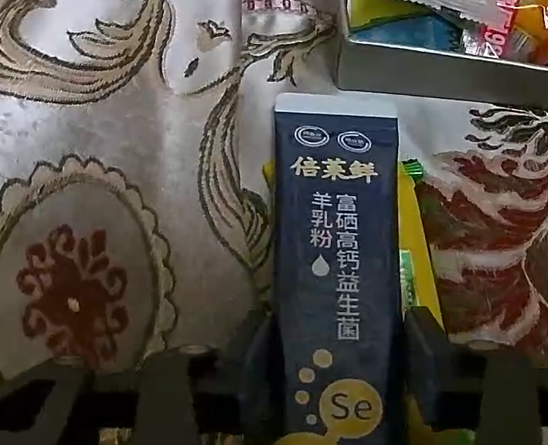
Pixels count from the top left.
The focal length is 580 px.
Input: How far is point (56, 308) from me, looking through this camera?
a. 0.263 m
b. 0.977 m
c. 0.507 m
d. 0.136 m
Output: d. 0.136 m
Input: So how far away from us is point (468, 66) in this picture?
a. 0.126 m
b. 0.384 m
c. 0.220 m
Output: c. 0.220 m
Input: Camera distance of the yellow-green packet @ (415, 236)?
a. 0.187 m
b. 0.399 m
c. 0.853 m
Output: a. 0.187 m
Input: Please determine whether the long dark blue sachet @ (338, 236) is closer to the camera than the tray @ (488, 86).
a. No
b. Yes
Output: b. Yes
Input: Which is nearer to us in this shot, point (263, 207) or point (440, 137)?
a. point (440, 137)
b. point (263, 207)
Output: b. point (263, 207)
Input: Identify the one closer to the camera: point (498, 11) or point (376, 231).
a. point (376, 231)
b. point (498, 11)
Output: a. point (376, 231)
